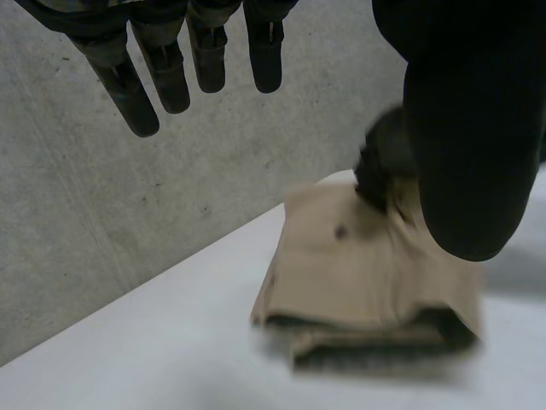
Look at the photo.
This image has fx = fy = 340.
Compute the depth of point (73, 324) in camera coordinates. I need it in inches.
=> 23 inches.
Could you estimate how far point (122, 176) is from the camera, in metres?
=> 0.63 metres.
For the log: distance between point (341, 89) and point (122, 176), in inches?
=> 27 inches.
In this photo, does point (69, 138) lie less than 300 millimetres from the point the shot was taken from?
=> No.
